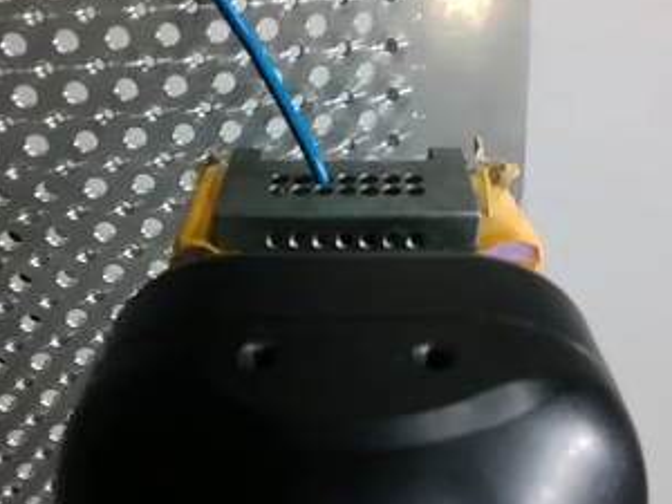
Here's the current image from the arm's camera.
Measured from the camera, the farther of the spot at (66, 99) and the connector @ (357, 187) is the spot at (66, 99).
The z-distance from the camera to the spot at (384, 131) is 30 cm.
The segment joining the spot at (650, 292) and the connector @ (357, 187) has a length of 117 cm.
The 3D distance between the spot at (48, 54) and the spot at (384, 131) comes to 14 cm.
The z-distance from the camera to the spot at (48, 54) is 27 cm.
The distance from the camera to the spot at (88, 339) is 31 cm.
